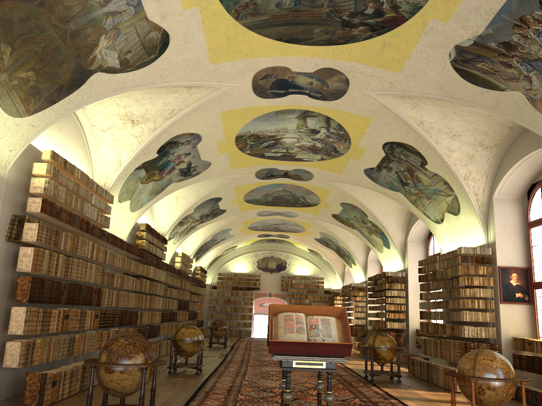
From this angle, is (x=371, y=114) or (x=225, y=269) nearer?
(x=371, y=114)

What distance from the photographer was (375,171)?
16.5m

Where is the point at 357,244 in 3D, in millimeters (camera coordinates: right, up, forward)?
(5229, -2496, 28304)

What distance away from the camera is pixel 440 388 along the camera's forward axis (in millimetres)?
12751

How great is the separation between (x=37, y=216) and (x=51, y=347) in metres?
2.66

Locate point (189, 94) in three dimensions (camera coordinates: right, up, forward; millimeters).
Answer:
(-2018, 2711, 11791)

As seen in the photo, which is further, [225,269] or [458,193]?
[225,269]

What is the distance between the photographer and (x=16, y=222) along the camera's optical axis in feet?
30.1

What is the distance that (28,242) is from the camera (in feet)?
29.6

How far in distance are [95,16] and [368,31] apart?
512cm

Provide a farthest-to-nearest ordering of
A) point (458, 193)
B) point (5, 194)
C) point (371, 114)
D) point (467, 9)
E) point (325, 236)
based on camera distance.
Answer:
point (325, 236)
point (458, 193)
point (371, 114)
point (5, 194)
point (467, 9)

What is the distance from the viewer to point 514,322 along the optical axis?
40.9 ft

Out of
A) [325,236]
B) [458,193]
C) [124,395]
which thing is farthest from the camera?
[325,236]

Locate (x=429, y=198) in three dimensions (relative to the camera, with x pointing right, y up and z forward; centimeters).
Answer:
(520, 14, 1551)

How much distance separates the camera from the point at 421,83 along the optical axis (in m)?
10.6

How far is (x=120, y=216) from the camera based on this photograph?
15023mm

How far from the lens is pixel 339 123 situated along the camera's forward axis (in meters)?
13.9

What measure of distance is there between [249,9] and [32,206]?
18.2ft

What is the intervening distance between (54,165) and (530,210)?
12030mm

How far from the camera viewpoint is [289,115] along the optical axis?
1382cm

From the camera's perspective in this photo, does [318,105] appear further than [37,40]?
Yes

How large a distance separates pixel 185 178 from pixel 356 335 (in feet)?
51.8

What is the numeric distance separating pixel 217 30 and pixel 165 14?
121 cm
